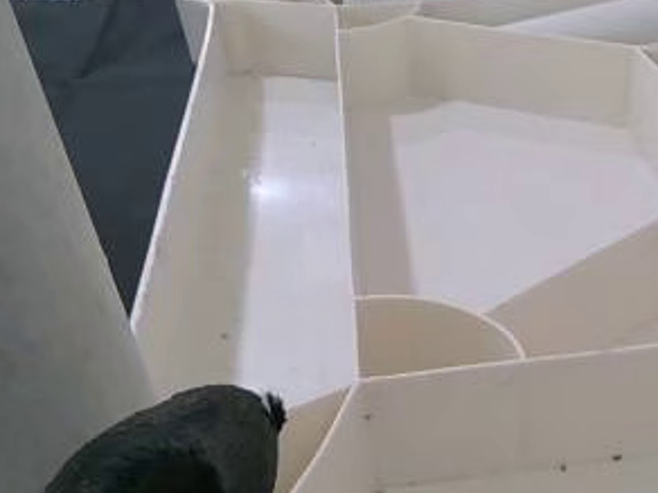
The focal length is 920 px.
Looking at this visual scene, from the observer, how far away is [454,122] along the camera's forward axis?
0.328m

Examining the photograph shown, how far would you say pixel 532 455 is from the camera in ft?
0.564

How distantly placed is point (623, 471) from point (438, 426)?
0.037 m

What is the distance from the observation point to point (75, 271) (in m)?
0.125

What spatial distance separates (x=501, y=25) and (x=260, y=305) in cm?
16.8

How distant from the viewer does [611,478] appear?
167 mm

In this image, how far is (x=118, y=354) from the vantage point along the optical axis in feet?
0.434

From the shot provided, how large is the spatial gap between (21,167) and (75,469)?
0.161 feet

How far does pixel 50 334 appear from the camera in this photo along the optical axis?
122 millimetres

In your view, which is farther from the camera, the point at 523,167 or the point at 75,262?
the point at 523,167

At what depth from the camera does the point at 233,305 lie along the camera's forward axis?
0.252m

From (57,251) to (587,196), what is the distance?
0.191 metres

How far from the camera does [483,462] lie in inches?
6.86

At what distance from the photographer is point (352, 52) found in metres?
0.346

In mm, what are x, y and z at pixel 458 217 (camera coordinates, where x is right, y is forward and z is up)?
(40, 274, 9)

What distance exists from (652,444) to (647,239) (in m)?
0.054

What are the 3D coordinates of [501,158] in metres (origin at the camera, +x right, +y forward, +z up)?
(0.058, 0.302, 0.029)

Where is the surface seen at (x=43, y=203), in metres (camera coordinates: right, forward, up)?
(-0.034, 0.120, 0.005)

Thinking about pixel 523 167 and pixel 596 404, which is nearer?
pixel 596 404

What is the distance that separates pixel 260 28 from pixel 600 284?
8.74 inches
